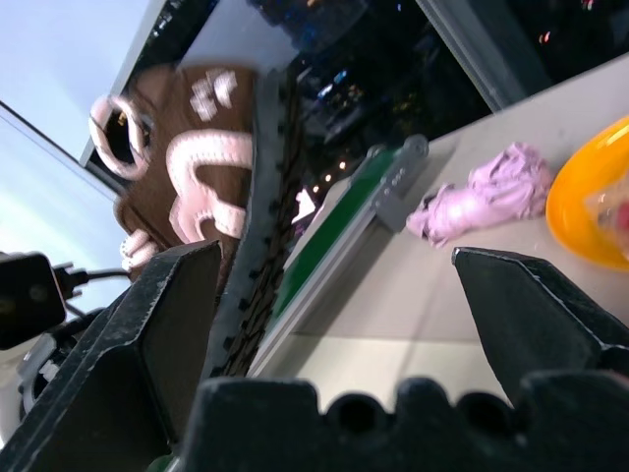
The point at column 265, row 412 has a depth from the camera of 4.7 centimetres.
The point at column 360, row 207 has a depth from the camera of 50.5 centimetres.
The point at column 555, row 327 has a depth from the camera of 6.7 centimetres.
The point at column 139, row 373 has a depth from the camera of 6.1 centimetres.
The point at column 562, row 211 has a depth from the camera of 34.1 centimetres.
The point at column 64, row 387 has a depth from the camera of 5.6 centimetres.
